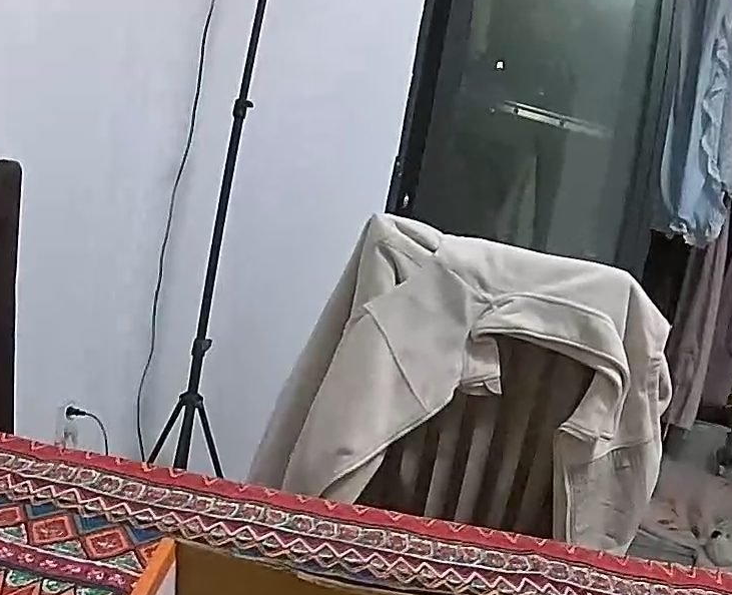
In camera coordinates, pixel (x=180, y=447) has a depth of 174 centimeters.
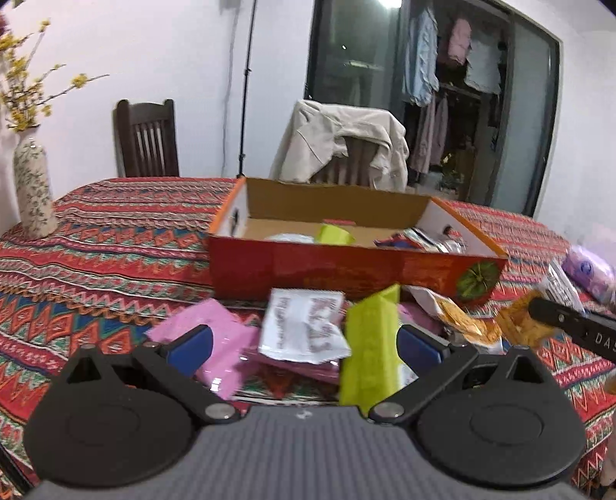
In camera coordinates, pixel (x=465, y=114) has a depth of 311 centimeters.
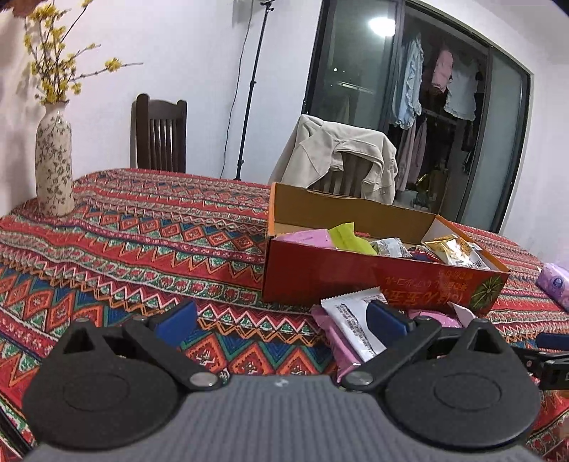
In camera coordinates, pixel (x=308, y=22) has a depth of 148 centimeters.
